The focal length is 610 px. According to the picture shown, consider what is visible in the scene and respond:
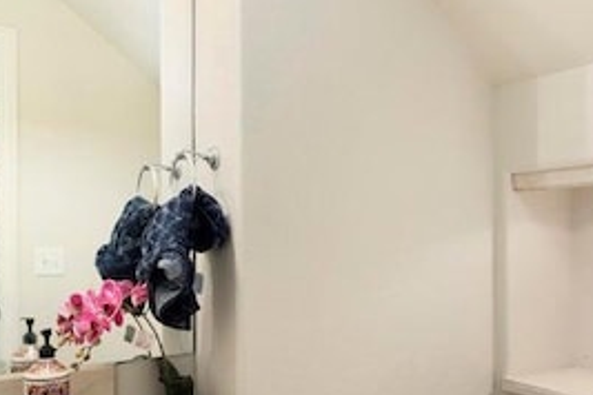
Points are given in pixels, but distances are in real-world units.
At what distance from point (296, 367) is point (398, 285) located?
1.18 ft

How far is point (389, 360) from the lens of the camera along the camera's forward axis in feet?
4.98

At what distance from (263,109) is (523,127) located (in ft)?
2.60

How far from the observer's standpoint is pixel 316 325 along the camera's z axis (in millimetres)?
1402

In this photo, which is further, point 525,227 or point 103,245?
point 525,227

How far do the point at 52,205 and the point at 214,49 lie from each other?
1.78 ft

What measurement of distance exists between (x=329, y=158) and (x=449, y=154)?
0.41 meters

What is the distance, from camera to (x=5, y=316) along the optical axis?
1.42 metres

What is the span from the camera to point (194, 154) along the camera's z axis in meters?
1.51

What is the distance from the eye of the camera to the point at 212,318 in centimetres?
142

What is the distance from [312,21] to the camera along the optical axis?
1.45 m

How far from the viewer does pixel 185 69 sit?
5.16ft

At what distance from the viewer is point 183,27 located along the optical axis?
5.20 ft

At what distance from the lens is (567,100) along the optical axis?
1.63 meters

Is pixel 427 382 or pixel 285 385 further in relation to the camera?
pixel 427 382

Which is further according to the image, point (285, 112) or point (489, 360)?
point (489, 360)

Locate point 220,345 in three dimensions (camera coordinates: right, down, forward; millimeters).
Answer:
(-171, 341, 1381)

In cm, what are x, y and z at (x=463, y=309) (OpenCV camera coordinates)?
(46, 32, 167)

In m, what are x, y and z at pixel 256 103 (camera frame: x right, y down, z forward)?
(-0.09, -0.20, 1.36)

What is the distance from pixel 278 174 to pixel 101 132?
0.51 m

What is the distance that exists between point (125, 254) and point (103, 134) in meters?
0.35
